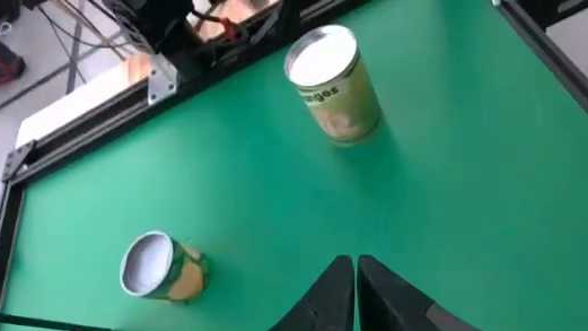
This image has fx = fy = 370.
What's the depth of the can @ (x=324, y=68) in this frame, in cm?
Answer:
roughly 30.7 cm
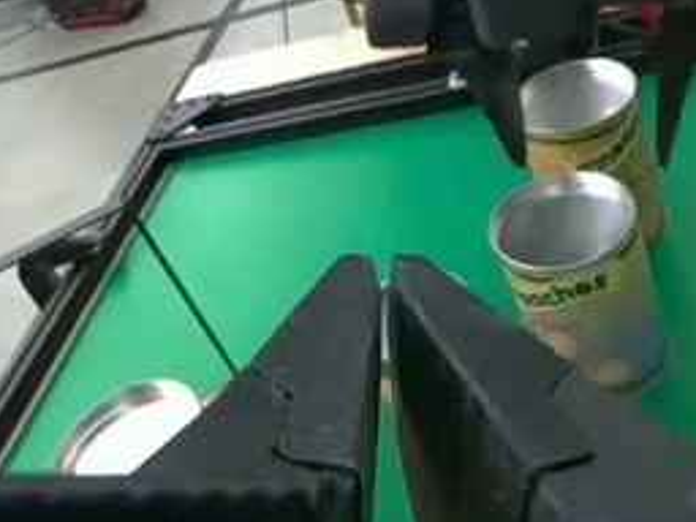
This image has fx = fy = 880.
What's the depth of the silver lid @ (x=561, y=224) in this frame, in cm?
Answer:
roughly 41.6 cm
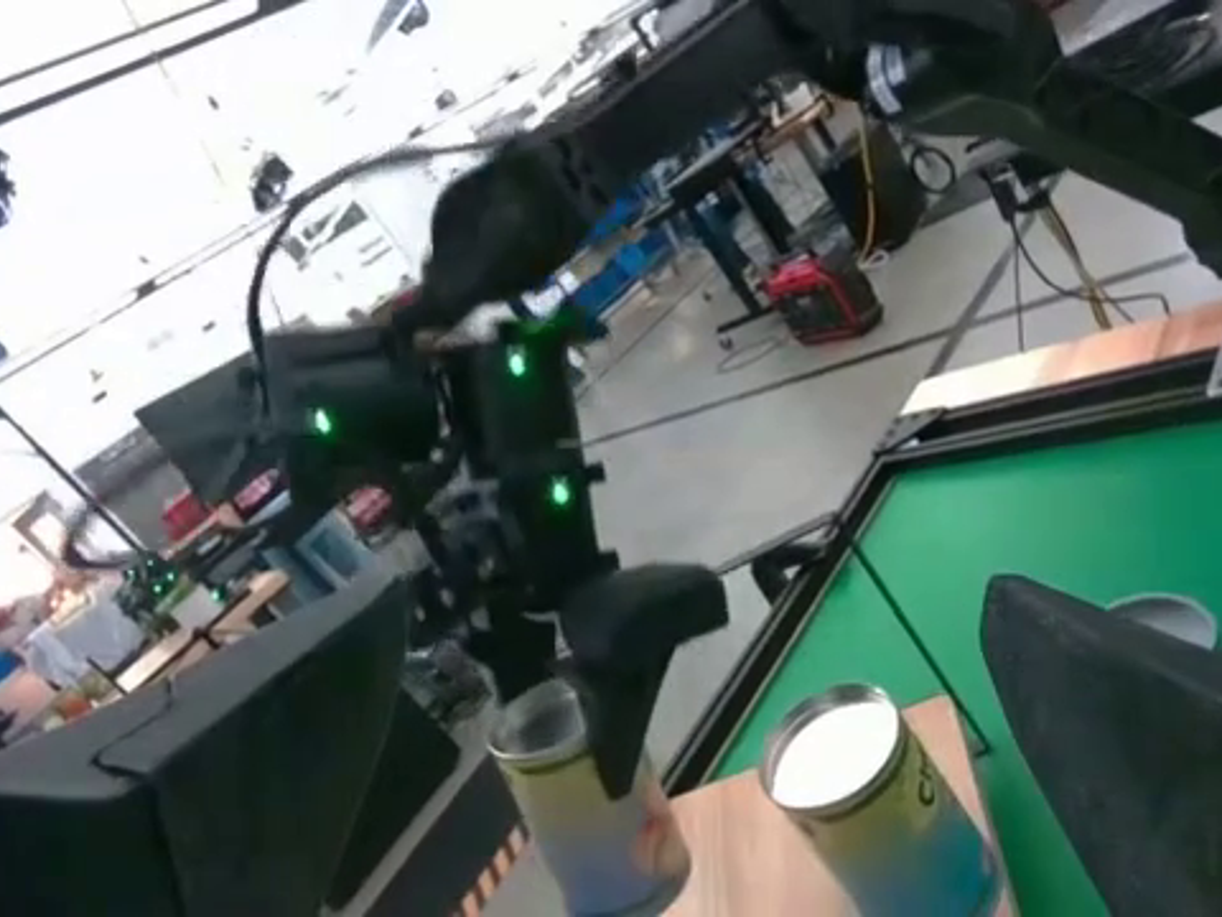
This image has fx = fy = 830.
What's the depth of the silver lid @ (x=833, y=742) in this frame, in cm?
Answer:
roughly 35.2 cm
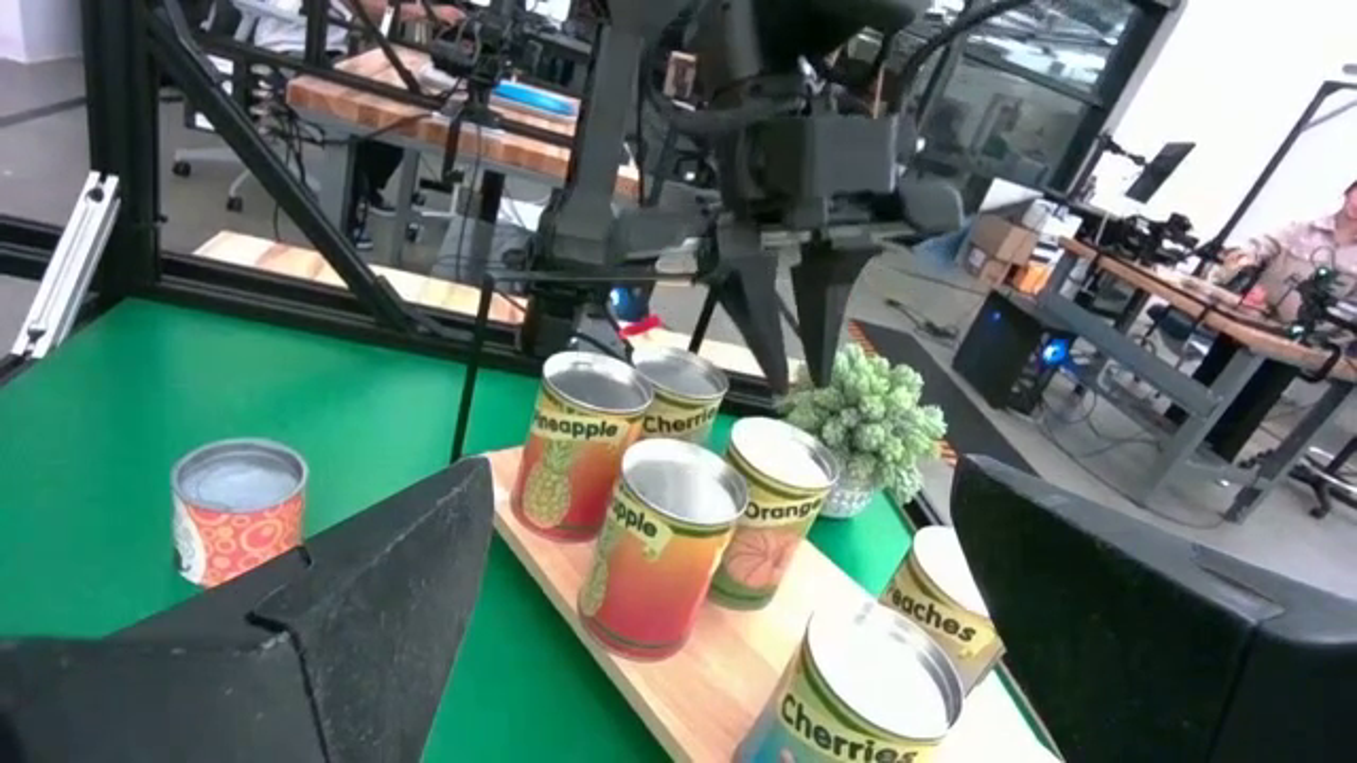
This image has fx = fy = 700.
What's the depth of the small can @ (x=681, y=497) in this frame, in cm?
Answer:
roughly 34.1 cm
